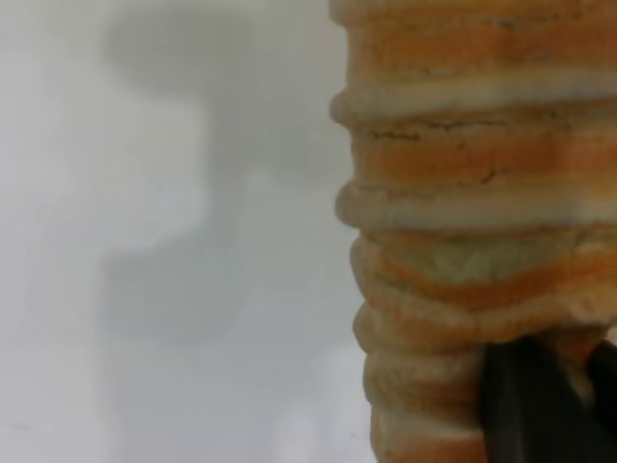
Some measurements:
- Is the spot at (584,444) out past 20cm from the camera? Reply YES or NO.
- NO.
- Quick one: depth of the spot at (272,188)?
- 22.4cm.
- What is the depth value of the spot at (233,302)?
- 23.1cm.
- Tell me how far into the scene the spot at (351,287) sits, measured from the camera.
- 23.6cm.
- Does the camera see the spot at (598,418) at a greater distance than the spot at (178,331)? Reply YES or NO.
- NO.
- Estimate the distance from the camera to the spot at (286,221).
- 22.7cm.
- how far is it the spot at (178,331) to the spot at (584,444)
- 17.2cm.
